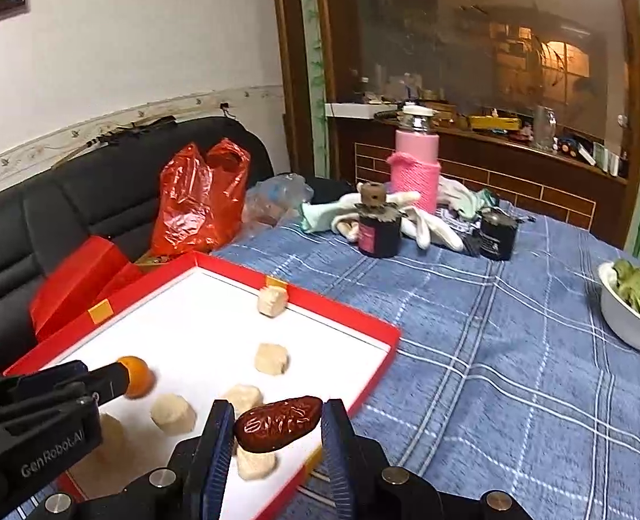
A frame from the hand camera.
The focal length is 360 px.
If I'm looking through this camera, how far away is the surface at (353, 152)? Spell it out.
One thousand four hundred seventy-nine millimetres.
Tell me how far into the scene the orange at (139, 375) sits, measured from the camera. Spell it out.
Two hundred thirty-four millimetres.
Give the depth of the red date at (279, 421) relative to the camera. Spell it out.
One hundred eight millimetres.
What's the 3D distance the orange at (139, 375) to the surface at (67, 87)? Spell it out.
One thousand three hundred seventeen millimetres.
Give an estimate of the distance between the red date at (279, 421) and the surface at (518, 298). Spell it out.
Three hundred fifty-eight millimetres.
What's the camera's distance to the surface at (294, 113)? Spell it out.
One thousand six hundred thirty-eight millimetres.
